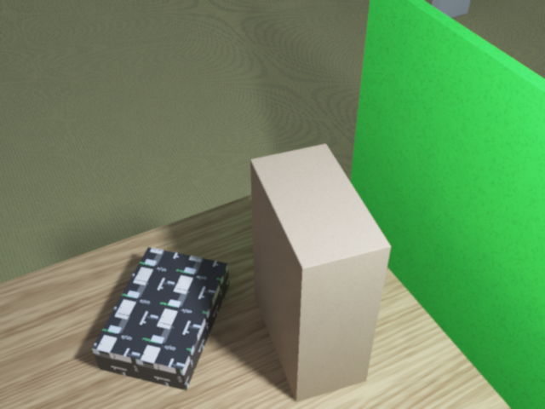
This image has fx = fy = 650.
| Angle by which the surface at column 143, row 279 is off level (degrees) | 0 |
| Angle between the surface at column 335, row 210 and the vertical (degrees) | 90 |
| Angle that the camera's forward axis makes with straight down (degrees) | 47 |
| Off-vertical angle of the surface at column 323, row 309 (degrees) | 0 |
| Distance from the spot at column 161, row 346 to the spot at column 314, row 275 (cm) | 27.2 |
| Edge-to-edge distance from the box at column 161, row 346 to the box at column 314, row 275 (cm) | 4.2 |
